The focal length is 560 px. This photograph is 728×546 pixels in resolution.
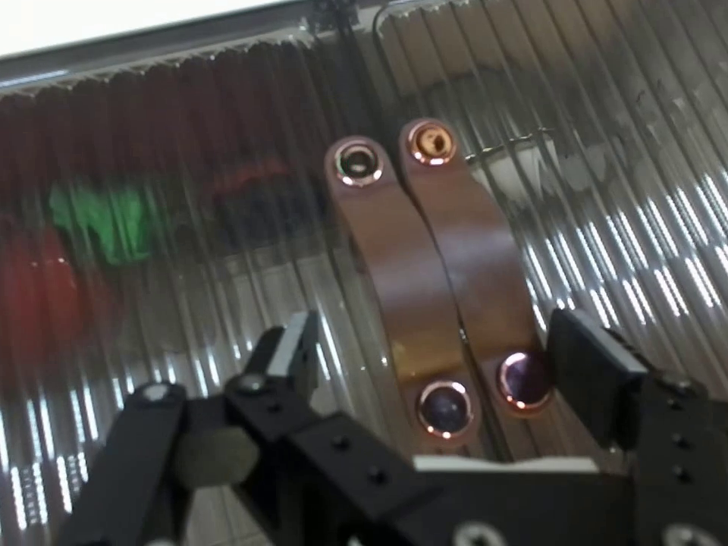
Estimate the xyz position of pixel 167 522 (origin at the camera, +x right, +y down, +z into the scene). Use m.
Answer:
(-0.031, 0.039, 0.086)

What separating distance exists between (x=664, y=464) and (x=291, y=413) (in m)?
0.06

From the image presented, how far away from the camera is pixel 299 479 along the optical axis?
94mm

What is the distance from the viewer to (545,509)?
0.293 ft

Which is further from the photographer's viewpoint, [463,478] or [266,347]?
[266,347]

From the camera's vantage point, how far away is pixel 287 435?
9.7 cm

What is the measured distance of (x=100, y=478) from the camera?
0.09 meters

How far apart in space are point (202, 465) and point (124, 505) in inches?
1.10

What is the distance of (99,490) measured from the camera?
0.273 feet

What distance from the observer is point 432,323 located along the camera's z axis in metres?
0.16

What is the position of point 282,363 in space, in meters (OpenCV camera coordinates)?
(-0.019, 0.021, 0.128)

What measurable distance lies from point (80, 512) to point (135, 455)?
13mm

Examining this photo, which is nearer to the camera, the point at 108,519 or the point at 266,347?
the point at 108,519

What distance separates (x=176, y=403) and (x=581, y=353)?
0.358ft

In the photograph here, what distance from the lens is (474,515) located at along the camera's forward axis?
7.7cm

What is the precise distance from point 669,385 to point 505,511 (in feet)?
0.21

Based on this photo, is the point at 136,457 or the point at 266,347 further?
the point at 266,347

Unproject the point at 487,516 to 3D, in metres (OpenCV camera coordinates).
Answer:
(0.017, 0.034, 0.079)

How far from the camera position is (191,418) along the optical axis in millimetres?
107

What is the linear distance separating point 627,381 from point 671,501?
0.06 m

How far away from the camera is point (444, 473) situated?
0.313ft
